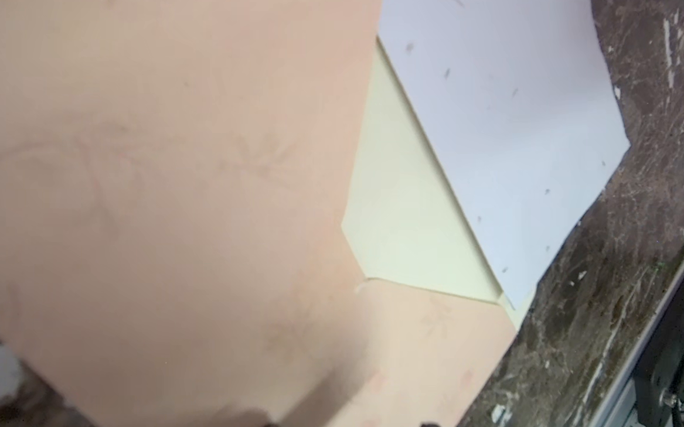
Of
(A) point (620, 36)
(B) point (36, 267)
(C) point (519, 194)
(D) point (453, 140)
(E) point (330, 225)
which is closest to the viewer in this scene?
(B) point (36, 267)

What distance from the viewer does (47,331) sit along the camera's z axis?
0.220ft

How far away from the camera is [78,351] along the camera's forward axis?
7.0 centimetres

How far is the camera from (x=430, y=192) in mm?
115

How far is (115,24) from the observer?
6.6 centimetres

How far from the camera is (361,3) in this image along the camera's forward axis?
0.09 m

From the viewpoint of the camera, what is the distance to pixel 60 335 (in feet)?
0.22

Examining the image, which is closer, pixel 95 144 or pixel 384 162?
pixel 95 144

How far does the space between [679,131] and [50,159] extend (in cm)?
30.7

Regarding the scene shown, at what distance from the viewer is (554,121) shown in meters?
0.15

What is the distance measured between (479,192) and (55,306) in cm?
11.3

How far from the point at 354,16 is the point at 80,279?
0.247 feet

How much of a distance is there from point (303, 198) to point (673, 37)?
0.24m

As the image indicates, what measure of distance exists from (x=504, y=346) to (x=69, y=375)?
14.1 cm

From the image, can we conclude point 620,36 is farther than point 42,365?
Yes

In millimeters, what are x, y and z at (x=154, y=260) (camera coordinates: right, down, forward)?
(-35, 8, 75)

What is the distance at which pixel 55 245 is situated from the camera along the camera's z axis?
66 millimetres

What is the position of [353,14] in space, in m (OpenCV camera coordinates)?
(0.003, -0.043, 0.091)

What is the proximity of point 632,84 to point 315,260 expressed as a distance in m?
0.19

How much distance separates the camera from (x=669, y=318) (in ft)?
0.86

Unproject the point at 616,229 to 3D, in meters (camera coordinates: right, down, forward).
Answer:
(0.142, 0.008, 0.201)

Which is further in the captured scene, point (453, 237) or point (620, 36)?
point (620, 36)

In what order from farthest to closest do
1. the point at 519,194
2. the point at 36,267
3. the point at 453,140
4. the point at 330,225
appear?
1. the point at 519,194
2. the point at 453,140
3. the point at 330,225
4. the point at 36,267
